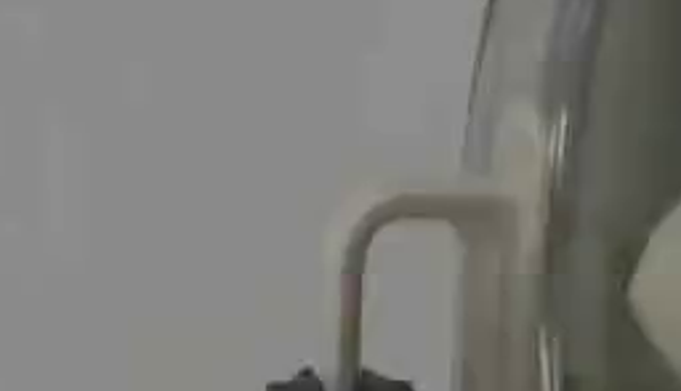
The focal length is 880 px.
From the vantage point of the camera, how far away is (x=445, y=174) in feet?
1.64

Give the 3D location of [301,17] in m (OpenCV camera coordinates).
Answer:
(-0.022, -0.098, 0.478)

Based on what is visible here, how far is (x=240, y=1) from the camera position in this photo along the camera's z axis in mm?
474

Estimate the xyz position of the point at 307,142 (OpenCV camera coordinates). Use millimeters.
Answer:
(-19, -30, 491)

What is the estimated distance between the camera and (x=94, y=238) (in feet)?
1.60

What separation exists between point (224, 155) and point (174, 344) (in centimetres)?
11.2

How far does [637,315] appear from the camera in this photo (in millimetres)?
304

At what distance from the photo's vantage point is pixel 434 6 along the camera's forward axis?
48.2cm

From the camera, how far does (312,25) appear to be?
1.573 ft

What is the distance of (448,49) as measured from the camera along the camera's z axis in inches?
19.17

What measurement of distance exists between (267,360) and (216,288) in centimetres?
5.1

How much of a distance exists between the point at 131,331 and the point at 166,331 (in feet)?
0.07

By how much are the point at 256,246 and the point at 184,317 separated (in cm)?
5.8

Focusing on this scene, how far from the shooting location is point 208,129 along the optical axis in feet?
1.59

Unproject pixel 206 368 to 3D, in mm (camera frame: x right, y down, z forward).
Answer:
(-77, 99, 502)

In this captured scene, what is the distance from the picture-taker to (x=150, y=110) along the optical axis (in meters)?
0.48

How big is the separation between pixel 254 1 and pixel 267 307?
0.563 feet

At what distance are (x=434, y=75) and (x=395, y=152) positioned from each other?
0.158 feet
